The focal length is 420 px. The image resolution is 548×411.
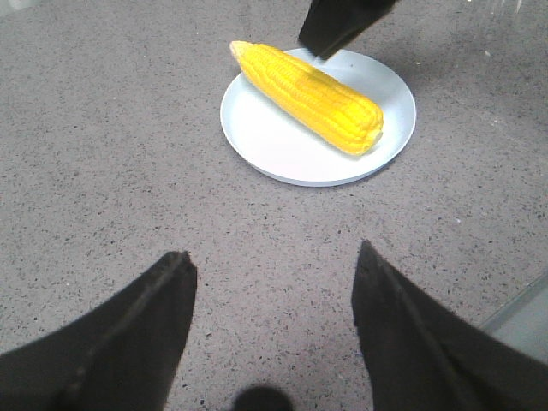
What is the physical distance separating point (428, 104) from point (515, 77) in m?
0.104

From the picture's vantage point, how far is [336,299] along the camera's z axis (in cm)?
30.5

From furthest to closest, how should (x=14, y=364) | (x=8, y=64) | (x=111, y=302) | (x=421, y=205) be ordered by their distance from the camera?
(x=8, y=64)
(x=421, y=205)
(x=111, y=302)
(x=14, y=364)

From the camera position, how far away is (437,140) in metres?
0.393

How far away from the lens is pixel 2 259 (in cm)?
33.7

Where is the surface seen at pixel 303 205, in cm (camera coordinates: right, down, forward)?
(2.4, 1.6, 35.6)

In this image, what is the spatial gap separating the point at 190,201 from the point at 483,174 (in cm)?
25.5

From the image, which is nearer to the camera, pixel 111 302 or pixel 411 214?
pixel 111 302

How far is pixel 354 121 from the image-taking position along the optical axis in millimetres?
350

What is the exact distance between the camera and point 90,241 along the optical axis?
34.4 cm

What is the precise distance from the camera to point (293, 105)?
0.381 m

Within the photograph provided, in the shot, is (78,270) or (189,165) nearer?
(78,270)

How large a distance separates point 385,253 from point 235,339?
0.426ft

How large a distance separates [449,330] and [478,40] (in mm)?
490

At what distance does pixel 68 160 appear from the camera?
0.398 m

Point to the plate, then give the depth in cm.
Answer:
[282,149], 39.0 cm

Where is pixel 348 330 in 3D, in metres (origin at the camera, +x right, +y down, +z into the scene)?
(0.051, 0.100, 0.291)

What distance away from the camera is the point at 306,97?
0.371 meters
